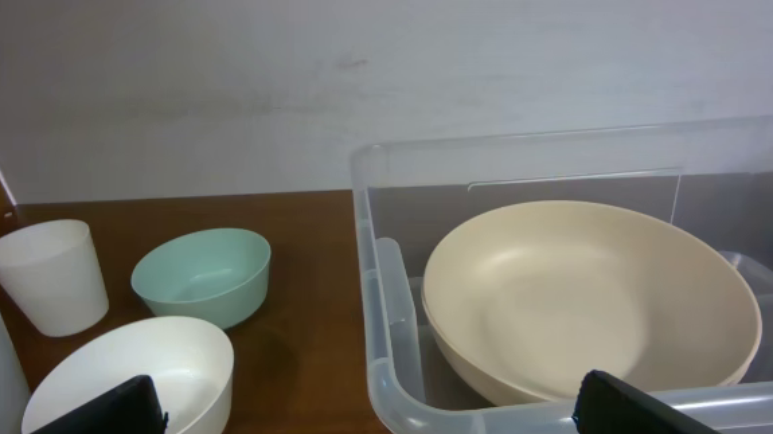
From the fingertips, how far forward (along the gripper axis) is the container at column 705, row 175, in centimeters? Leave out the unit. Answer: 30.0
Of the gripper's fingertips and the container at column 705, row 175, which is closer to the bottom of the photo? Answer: The gripper's fingertips.
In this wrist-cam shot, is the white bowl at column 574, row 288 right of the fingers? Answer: Yes.
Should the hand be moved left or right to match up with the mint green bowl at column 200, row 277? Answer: left
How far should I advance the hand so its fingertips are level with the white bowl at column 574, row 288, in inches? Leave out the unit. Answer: 9.1
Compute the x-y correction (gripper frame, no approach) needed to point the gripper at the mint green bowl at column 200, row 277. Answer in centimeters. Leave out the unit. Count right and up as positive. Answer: -17.2, -14.8
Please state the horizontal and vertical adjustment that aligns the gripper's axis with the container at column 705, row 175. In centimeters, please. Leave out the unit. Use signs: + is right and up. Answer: 29.3, -4.2
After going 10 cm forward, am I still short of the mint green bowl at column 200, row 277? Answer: Yes.
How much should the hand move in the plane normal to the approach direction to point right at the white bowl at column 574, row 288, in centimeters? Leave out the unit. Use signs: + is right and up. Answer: 16.3, -11.6
